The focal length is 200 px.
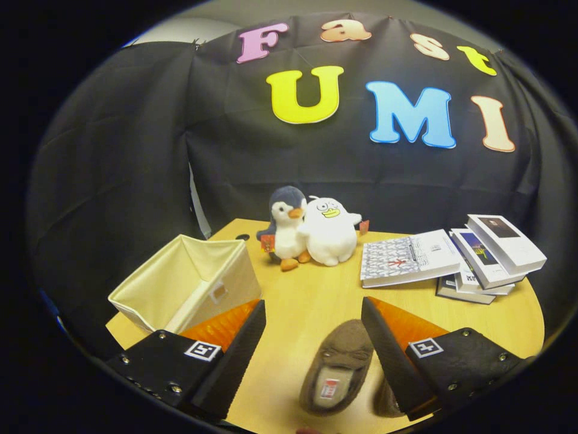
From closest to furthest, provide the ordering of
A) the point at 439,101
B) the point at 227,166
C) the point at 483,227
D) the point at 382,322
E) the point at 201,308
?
the point at 382,322 → the point at 201,308 → the point at 483,227 → the point at 439,101 → the point at 227,166

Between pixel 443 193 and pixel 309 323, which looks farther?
pixel 443 193

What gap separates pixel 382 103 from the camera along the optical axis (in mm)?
561

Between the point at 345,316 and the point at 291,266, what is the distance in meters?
0.212

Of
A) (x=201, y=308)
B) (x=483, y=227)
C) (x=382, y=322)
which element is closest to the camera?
(x=382, y=322)

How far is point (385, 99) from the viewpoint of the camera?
1.802 feet

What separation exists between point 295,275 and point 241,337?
0.412 meters

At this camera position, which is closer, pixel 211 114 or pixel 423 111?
pixel 423 111

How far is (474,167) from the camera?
49.5 cm

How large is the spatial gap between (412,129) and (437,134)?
10.6 cm

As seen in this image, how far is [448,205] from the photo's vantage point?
60.9 centimetres

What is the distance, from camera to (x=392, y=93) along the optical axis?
1.726ft

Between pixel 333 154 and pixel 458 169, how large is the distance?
1.686 ft

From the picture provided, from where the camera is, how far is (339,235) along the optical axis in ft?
1.543

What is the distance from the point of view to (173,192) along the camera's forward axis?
2.883ft

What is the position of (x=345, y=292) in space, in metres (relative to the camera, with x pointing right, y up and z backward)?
(0.124, -0.194, -0.403)

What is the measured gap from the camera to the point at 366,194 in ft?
2.402

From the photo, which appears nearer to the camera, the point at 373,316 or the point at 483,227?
the point at 373,316

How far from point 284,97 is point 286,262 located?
2.380 feet

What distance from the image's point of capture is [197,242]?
15.64 inches

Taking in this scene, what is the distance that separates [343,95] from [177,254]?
0.805 m

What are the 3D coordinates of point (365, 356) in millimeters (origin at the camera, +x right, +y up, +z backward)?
(108, -242, -209)

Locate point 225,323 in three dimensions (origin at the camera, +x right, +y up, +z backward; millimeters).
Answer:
(-42, -75, -102)
